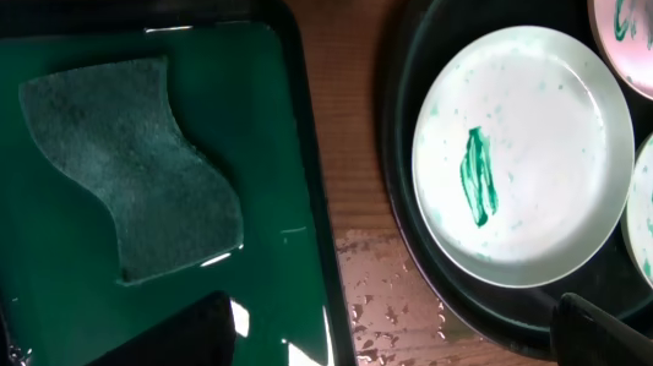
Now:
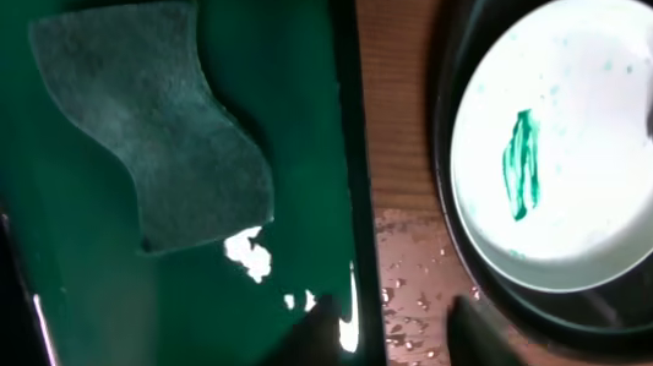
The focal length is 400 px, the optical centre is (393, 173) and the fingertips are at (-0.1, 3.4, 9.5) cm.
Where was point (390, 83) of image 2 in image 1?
[341, 118]
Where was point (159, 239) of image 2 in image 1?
[137, 268]
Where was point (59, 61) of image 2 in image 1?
[45, 115]
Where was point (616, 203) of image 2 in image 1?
[566, 205]
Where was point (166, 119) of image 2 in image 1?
[141, 159]
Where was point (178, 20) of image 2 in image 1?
[150, 74]
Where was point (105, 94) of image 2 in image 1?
[87, 141]
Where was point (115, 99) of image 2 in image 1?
[96, 145]
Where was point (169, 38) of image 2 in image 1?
[143, 89]
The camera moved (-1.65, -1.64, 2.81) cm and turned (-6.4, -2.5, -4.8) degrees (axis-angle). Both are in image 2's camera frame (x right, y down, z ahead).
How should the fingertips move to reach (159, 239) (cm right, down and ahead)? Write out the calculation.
Match in image 1: (137, 268)
Lens distortion: small
With the camera's turn undone = (137, 268) rotated by (6.4, 2.5, 4.8) degrees = (160, 200)
Shift in y = 200 - 239 = -39 px
Pixels from centre = 200 - 173 = 27 px
Depth = (focal length × move down - pixels from centre × move ahead) / shift = (400 × (-1.64) - 27 × 2.81) / (-39) = (-656 - 75.87) / (-39) = -731.87 / (-39) = 18.8 cm
Right of the camera = (x - centre x) × depth / focal length = (159 - 393) × 18.8 / 400 = -11.0 cm
Down from the camera = (y - centre y) × depth / focal length = (239 - 173) × 18.8 / 400 = 3.1 cm
From the fingertips = (right, down, depth) - fingertips = (-11.0, 3.1, 18.8) - (-0.1, 3.4, 9.5) = (-10.9, -0.3, 9.3) cm
Would closing now pinch that exact spot? no
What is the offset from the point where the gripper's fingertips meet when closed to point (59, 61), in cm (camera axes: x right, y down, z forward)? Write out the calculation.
Match in image 1: (45, 115)
Lens distortion: small
With the camera's turn undone = (45, 115) rotated by (6.4, 2.5, 4.8) degrees = (74, 43)
Shift in y = 43 - 61 = -18 px
Pixels from centre = 43 - 173 = -130 px
Depth = (focal length × move down - pixels from centre × move ahead) / shift = (400 × (-1.64) - (-130) × 2.81) / (-18) = (-656 - (-365.3)) / (-18) = -290.7 / (-18) = 16.1 cm
Right of the camera ≈ -13.7 cm
Down from the camera ≈ -4.6 cm
From the fingertips = (right, down, depth) - fingertips = (-13.7, -4.6, 16.1) - (-0.1, 3.4, 9.5) = (-13.6, -8.0, 6.6) cm
Would closing now pinch that exact spot? no
